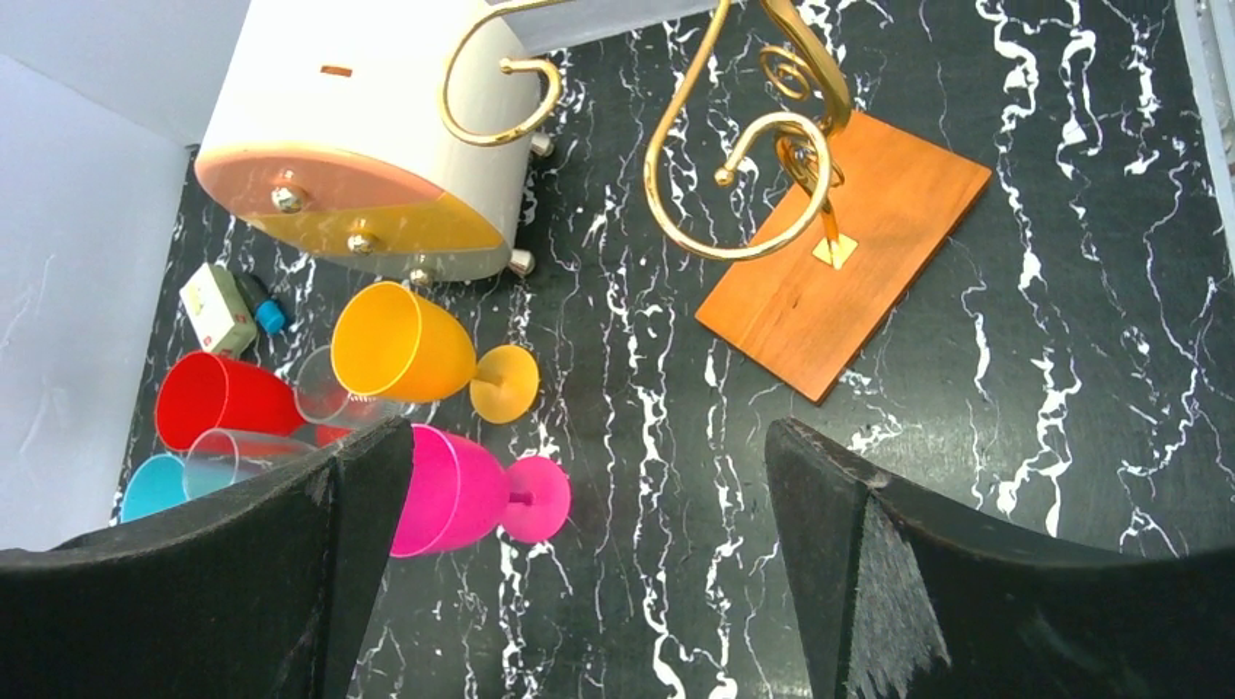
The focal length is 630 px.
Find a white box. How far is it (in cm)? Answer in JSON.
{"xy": [211, 299], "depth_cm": 73.6}
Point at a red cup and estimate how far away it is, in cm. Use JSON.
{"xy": [198, 386], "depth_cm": 54.2}
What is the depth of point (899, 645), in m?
0.082
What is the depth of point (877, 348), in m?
0.474
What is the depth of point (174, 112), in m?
0.834
